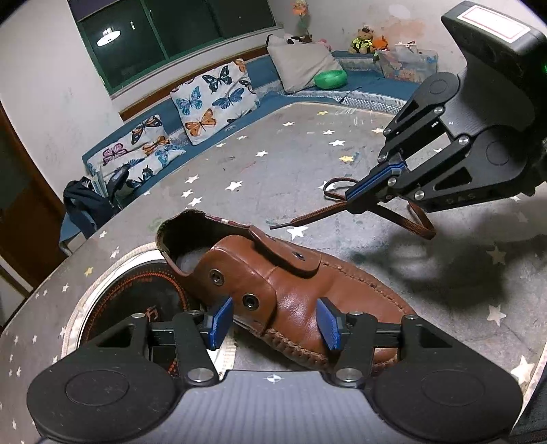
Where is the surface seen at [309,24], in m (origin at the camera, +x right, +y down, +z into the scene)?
(0.359, -2.243, 1.898)

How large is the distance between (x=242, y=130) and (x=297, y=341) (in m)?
0.557

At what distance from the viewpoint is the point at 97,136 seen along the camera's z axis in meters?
1.441

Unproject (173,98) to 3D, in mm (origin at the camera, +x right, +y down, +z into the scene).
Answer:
(-718, -1015, 1505)

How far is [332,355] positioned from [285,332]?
3.5cm

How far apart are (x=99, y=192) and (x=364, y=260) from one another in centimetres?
126.5

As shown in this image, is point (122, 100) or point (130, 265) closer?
point (130, 265)

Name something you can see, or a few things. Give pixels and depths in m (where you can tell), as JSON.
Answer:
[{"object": "brown leather shoe", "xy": [294, 290], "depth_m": 0.170}, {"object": "lace", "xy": [315, 215]}]

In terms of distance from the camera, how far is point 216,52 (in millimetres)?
2013

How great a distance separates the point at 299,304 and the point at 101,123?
6.630ft

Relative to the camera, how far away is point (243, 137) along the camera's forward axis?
55.2 cm

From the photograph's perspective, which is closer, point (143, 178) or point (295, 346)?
point (295, 346)

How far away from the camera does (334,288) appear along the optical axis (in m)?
0.179

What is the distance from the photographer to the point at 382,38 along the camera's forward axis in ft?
4.770

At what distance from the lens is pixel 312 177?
0.361 meters

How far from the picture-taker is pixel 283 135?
1.631 ft

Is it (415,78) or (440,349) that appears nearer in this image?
(440,349)

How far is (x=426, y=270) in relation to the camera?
8.23 inches
